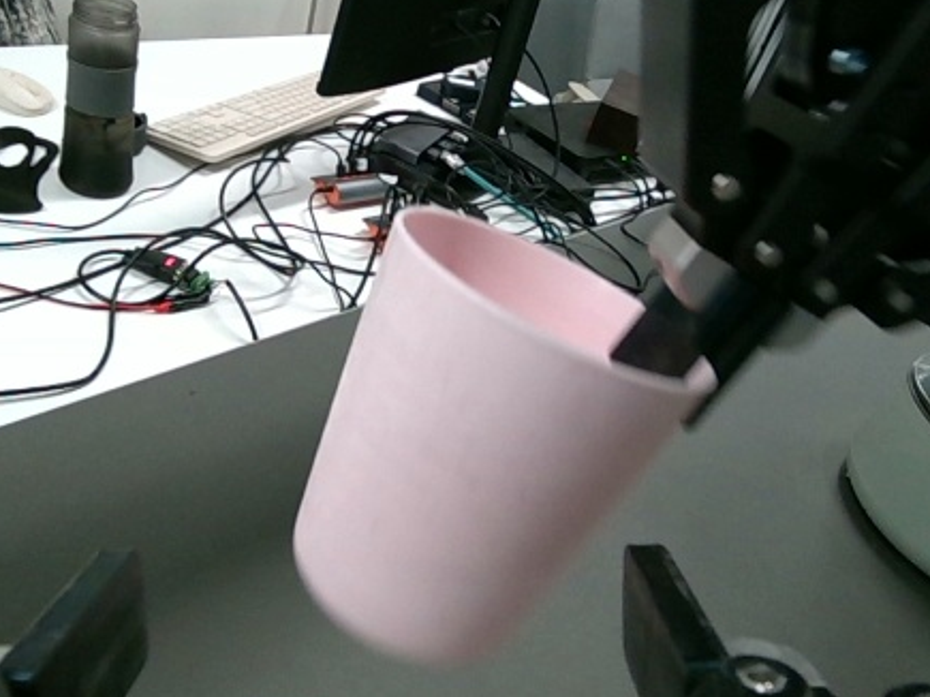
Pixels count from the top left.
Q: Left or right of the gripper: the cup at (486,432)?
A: Aligning the TCP with the cup at (486,432) requires a shift to the right.
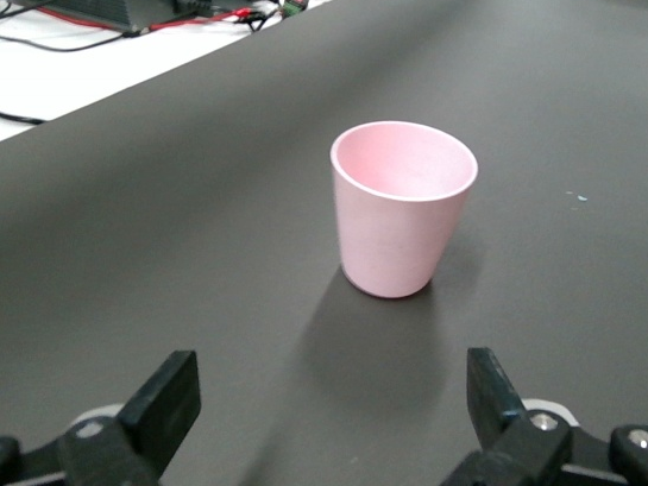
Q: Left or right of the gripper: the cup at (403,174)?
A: Aligning the TCP with the cup at (403,174) requires a shift to the right.
